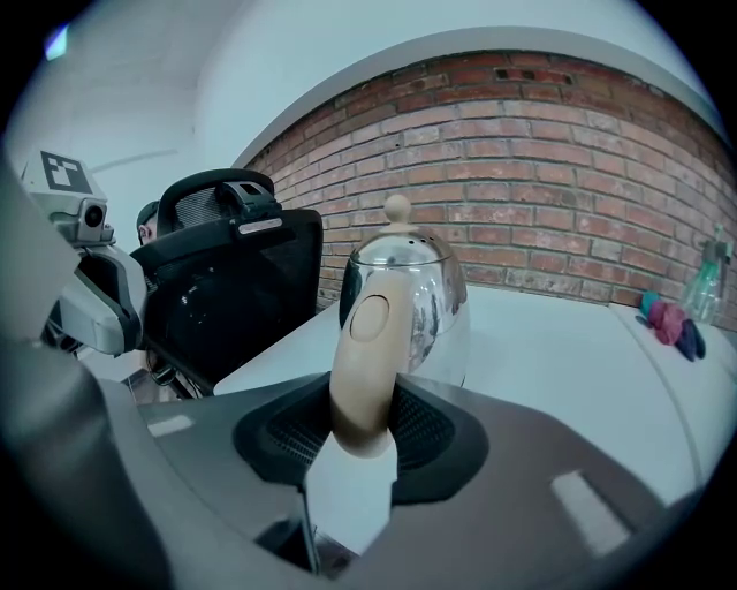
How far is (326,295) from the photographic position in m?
0.919

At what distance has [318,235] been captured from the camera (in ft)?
1.671

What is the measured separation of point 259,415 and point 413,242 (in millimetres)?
133

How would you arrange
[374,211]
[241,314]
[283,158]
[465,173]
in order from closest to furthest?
[241,314] < [465,173] < [374,211] < [283,158]

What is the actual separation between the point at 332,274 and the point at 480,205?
66.4 centimetres

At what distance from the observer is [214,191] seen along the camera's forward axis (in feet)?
0.837

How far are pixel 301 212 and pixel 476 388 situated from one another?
50.0 cm

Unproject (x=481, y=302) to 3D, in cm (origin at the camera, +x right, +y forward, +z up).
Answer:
(30.2, 40.4, -3.8)

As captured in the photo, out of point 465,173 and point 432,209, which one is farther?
point 432,209

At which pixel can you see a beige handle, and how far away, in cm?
(363,370), 7.6 cm

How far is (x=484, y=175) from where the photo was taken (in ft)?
1.209

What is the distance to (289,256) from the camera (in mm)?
417

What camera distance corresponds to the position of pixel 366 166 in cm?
53.6

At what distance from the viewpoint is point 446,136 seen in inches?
14.70

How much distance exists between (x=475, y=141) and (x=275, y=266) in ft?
2.016

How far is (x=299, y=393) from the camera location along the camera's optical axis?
0.068 metres

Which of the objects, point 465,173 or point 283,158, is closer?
point 465,173

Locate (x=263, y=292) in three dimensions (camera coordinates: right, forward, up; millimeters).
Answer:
(-235, 367, -10)
